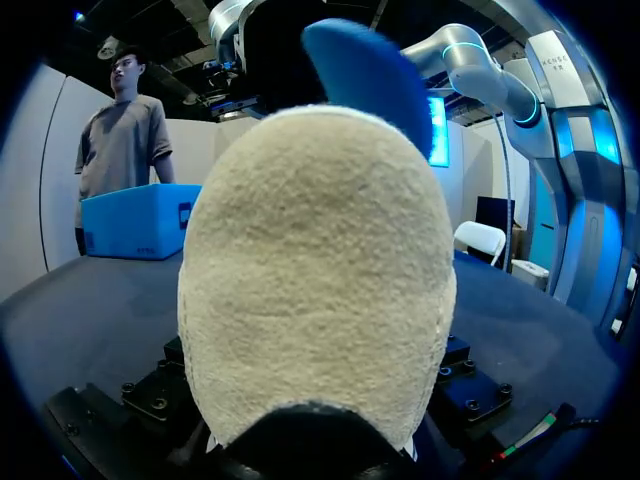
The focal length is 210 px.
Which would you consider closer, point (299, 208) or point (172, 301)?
point (299, 208)

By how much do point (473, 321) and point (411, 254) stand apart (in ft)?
0.650

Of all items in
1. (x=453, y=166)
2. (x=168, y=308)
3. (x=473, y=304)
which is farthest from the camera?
(x=453, y=166)

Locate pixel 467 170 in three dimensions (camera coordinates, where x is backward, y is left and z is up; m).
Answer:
(-2.003, -1.825, 0.909)

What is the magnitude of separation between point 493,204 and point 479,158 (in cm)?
73.4

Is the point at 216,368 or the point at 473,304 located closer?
the point at 216,368

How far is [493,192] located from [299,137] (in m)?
3.298

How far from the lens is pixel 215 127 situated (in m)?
2.241

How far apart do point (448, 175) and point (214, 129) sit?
2945 millimetres

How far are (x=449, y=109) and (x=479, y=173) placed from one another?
5.273 ft

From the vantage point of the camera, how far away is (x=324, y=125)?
0.039m

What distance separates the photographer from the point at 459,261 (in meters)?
0.354

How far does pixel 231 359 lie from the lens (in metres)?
0.039

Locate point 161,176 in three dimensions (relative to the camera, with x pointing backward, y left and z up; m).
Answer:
(-0.707, 0.691, 0.300)

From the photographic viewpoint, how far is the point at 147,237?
29.7 cm

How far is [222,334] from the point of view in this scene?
40mm

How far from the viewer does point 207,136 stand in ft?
7.120

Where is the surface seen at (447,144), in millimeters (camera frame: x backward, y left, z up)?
(-1379, -1076, 835)

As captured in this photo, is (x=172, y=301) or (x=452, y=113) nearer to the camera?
(x=172, y=301)

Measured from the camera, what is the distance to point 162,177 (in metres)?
0.710

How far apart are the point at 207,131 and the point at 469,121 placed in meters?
4.313

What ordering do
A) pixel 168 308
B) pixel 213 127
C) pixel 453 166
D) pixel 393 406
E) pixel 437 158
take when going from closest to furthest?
pixel 393 406 < pixel 168 308 < pixel 437 158 < pixel 453 166 < pixel 213 127

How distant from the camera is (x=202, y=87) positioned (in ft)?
9.916
